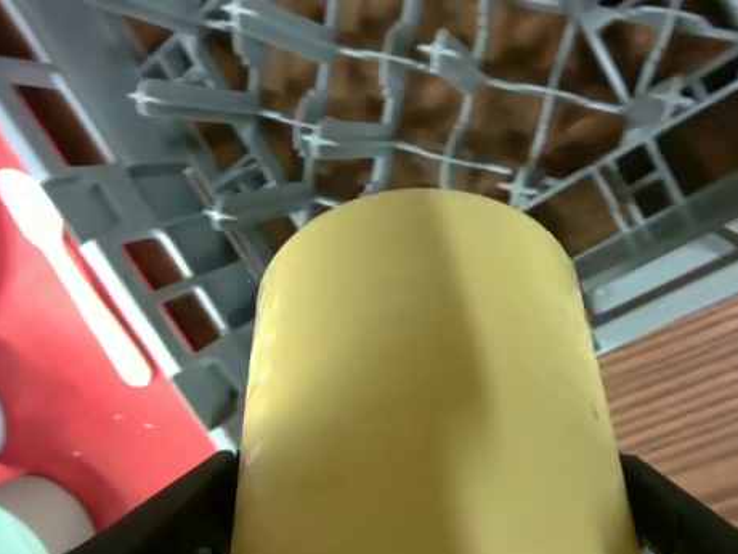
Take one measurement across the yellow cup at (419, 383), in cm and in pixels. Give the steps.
Physical size ≈ 6.0 cm
Edge pixels: (247, 383), (600, 383)
Apparent size = 600 - 247 = 353 px
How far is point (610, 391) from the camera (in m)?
0.283
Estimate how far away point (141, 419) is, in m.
0.367
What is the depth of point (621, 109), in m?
0.228
